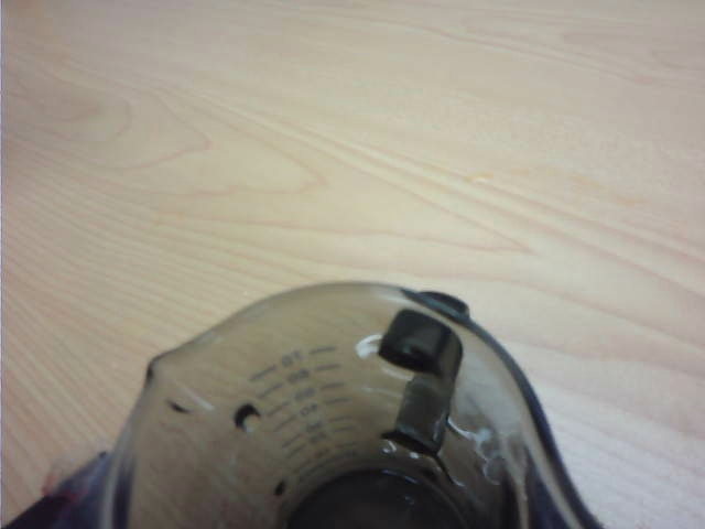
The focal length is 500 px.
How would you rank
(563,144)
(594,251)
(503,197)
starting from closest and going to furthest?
(594,251), (503,197), (563,144)

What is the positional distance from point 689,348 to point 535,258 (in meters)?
0.051

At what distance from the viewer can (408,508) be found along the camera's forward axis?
0.119 m

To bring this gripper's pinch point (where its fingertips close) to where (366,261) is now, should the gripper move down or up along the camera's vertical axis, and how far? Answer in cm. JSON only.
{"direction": "up", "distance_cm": 3.8}

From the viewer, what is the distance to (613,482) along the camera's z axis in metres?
0.118

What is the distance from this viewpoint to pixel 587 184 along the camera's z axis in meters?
0.196

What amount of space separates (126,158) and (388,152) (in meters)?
0.130

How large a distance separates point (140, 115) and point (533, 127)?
21.0 centimetres

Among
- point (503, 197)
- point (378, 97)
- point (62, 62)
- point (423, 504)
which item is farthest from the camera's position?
point (62, 62)

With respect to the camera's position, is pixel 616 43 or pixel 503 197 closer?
pixel 503 197

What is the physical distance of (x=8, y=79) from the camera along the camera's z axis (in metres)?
0.344

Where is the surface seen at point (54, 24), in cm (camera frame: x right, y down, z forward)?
(-25.6, -20.0, 42.1)

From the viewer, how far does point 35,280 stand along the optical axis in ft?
0.627

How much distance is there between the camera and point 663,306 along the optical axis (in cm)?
15.1

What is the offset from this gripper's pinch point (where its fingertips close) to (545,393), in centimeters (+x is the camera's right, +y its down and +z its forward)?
(5.9, -0.2, 4.0)

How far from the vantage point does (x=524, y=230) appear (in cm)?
18.2

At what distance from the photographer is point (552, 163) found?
208mm

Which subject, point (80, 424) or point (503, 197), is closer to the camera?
point (80, 424)

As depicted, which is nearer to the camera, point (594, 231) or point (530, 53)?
point (594, 231)

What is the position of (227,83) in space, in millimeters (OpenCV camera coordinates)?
(-78, -107, 299)

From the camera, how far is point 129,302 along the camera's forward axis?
177 mm

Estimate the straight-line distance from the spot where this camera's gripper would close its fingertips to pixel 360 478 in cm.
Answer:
3.6

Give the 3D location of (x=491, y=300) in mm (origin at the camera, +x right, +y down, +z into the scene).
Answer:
(43, 12, 160)

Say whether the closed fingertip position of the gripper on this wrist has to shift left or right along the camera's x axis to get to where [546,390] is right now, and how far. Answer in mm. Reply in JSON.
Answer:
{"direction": "right", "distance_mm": 60}

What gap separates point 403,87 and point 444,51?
49mm

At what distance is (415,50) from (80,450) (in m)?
0.269

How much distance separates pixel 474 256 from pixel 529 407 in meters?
0.059
